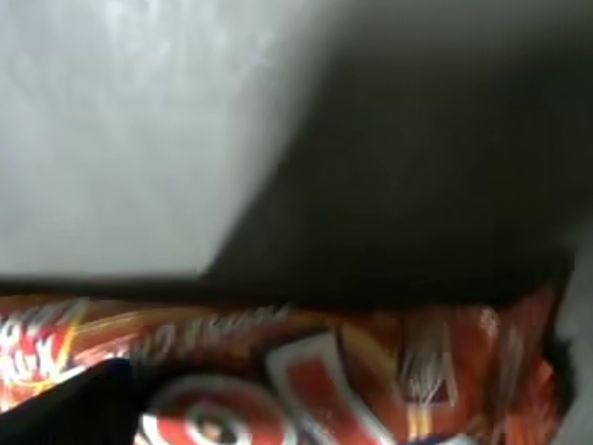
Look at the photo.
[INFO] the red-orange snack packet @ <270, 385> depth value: 9.0 centimeters
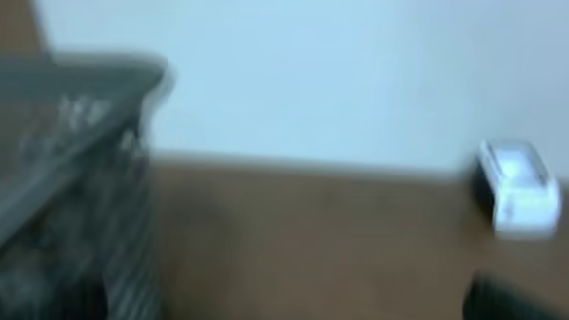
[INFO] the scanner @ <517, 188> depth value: 51.9 centimeters
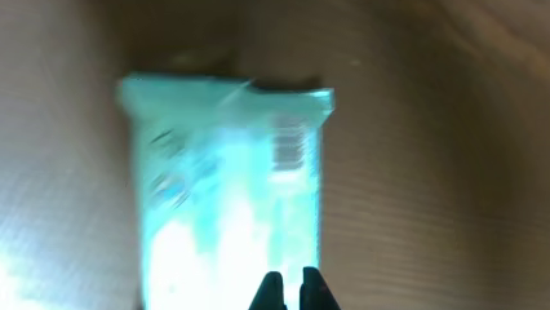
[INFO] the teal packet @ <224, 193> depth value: 17.8 centimeters
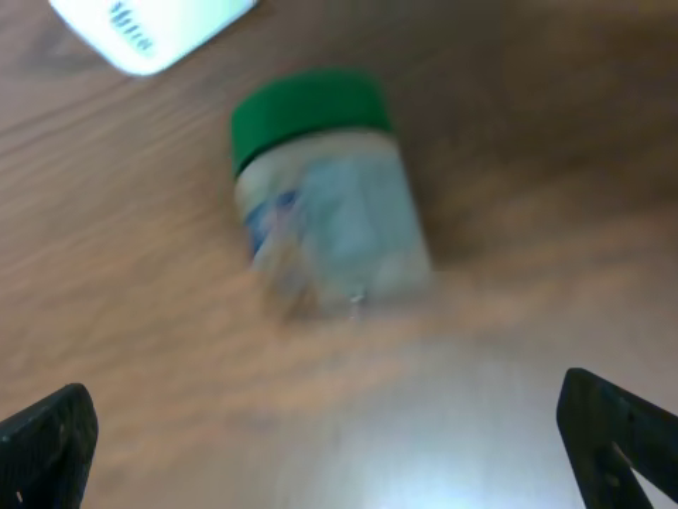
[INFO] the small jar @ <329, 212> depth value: 15.3 centimeters
